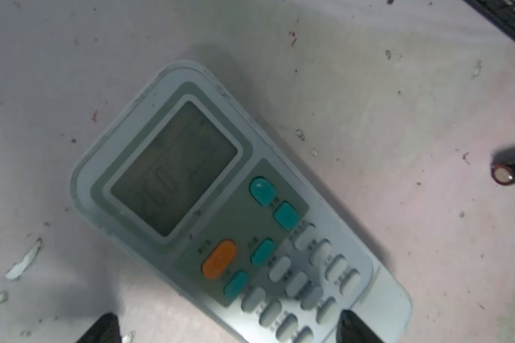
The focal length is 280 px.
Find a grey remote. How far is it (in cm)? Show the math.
Location: (216, 207)
Endpoints: (188, 299), (306, 177)
Apparent span = √((306 - 188)² + (299 - 177)²) = 170 px
True span ≈ 5.7 cm
Distance = focal length × true span / apparent span = 280 × 5.7 / 170 = 9.4 cm
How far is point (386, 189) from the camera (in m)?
0.126
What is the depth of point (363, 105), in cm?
11.8
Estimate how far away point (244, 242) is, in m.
0.100
